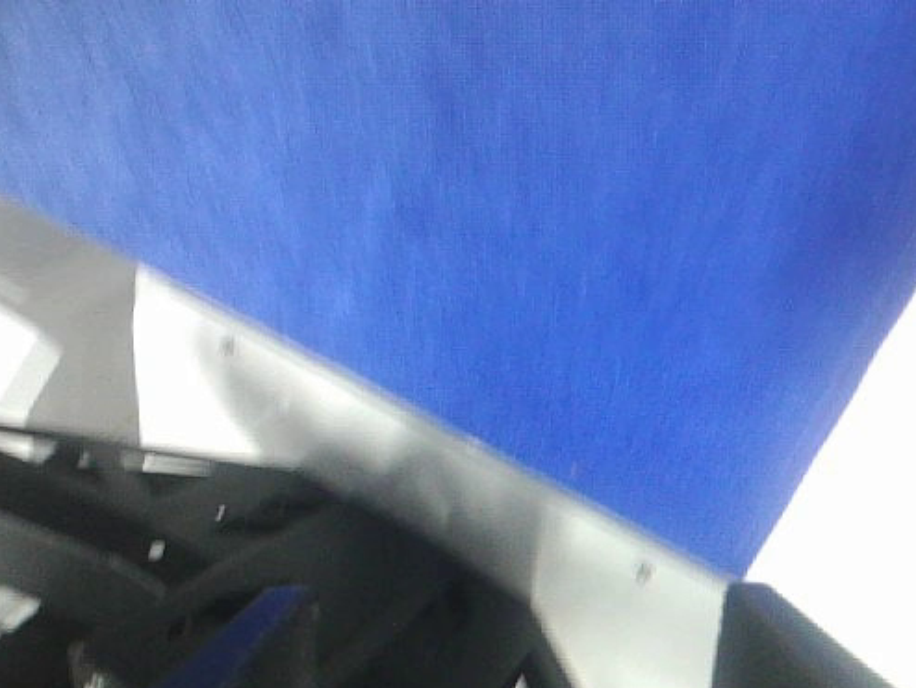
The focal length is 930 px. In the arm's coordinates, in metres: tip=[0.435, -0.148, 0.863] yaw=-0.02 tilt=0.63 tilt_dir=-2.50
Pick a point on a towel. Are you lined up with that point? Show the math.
Towel: pixel (473, 206)
Going straight down, the gripper lands at: (757, 277)
Error right in the image ~ -0.065 m
Error up in the image ~ -0.002 m
Image right, in the arm's axes = (cos(yaw), sin(yaw)) = (cos(-0.02), sin(-0.02)) = (1.000, -0.020)
Image up, in the arm's axes = (-sin(yaw), cos(yaw)) = (0.020, 1.000)
Move = error right * image right + error up * image up = -0.065 * (1.000, -0.020) + (-0.002) * (0.020, 1.000) = (-0.065, -0.001) m
Goal = tip + move = (0.435, -0.148) + (-0.065, -0.001) = (0.370, -0.149) m
Length of the move = sqrt((-0.065)**2 + (-0.001)**2) = 0.065 m
Lined up (within 0.02 m)? 0.065 >= 0.02, so no
